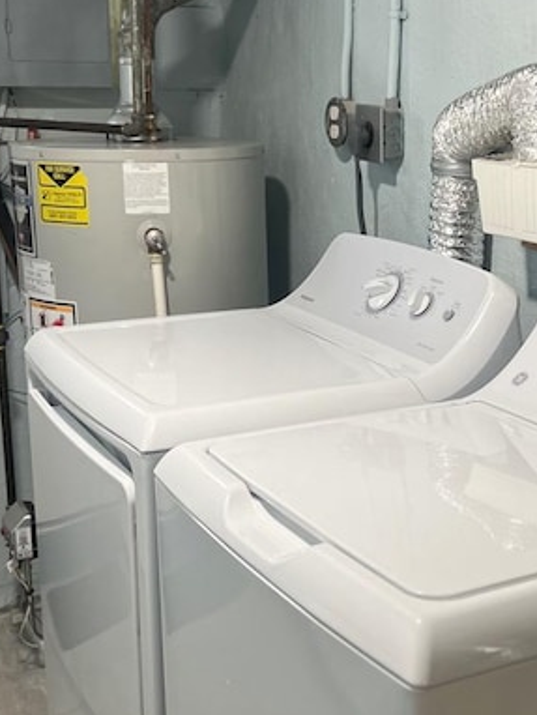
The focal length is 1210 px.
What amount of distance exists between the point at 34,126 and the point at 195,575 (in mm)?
1706

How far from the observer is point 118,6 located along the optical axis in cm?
289

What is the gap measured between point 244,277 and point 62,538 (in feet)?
2.77

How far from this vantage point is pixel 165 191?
2.60 meters

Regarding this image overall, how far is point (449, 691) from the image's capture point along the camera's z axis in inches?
42.1

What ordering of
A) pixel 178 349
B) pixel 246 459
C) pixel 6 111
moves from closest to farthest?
pixel 246 459 < pixel 178 349 < pixel 6 111

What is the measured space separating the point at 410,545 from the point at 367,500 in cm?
14

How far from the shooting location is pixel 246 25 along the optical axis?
126 inches

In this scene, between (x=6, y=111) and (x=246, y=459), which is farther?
(x=6, y=111)

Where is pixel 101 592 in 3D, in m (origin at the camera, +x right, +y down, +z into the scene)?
(-0.26, 0.37, 1.94)

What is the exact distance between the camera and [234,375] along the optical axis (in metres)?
1.97

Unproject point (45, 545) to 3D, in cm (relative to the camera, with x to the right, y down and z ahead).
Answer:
(-41, 35, 227)

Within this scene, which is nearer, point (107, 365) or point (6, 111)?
point (107, 365)

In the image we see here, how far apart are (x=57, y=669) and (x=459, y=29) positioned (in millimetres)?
1454

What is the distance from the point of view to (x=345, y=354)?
6.97 feet

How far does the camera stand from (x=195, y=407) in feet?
5.80

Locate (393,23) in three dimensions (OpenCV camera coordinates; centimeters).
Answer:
(26, -70, 254)

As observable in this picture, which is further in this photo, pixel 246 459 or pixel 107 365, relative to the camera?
pixel 107 365

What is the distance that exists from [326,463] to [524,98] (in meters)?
0.85

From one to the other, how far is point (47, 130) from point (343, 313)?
41.1 inches

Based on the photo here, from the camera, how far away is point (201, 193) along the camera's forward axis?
2.63 m

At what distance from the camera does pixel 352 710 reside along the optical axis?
116 centimetres

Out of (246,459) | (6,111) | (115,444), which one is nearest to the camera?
(246,459)
